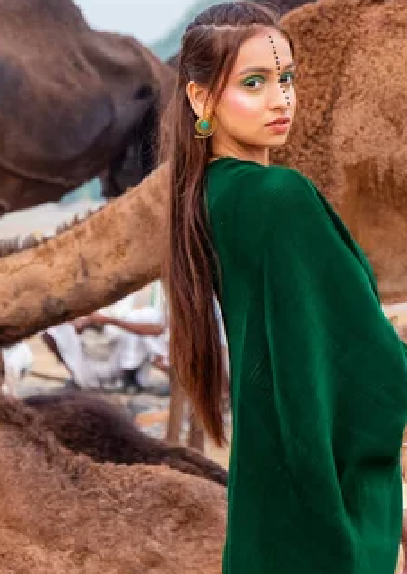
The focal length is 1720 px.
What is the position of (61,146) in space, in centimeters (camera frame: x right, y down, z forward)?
(-79, -79, 959)

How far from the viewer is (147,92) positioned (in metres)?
9.96

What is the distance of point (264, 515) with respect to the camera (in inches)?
101

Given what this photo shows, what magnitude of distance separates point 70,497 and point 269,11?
1.40 m

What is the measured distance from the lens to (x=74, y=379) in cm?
1003

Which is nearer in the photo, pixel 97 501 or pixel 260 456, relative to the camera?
pixel 260 456

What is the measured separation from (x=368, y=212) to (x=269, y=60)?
3.44 m

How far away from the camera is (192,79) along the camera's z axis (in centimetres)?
270

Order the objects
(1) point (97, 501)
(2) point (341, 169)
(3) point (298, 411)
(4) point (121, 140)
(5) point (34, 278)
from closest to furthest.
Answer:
(3) point (298, 411), (1) point (97, 501), (5) point (34, 278), (2) point (341, 169), (4) point (121, 140)

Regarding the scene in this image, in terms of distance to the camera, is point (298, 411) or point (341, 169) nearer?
point (298, 411)

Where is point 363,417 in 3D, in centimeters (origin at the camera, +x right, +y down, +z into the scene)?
(24, 19, 253)

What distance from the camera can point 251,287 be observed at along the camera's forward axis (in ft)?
8.41

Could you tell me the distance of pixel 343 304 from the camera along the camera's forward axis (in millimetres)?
2539

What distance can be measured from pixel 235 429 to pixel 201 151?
44 centimetres

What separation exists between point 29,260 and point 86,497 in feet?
4.29

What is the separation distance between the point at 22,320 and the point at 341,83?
1668 mm

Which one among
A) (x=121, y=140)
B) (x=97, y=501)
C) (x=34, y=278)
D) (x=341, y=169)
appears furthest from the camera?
(x=121, y=140)

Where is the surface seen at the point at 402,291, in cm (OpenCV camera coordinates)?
(72, 2, 620)

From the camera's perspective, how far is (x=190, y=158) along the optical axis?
2717 millimetres

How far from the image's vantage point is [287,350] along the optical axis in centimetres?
249

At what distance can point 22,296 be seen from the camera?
15.9 feet

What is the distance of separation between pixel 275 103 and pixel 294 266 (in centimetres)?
29
